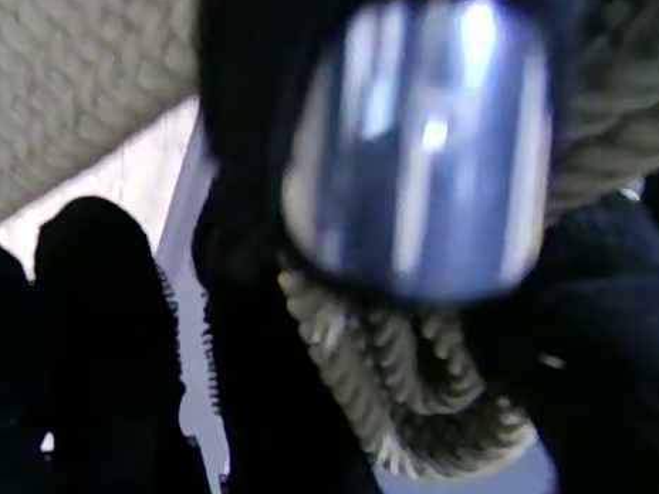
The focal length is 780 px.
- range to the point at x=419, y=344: 9.2 centimeters
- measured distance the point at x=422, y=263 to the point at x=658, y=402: 2.5 centimeters
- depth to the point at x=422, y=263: 5.8 centimeters
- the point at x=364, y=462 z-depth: 10.9 centimeters
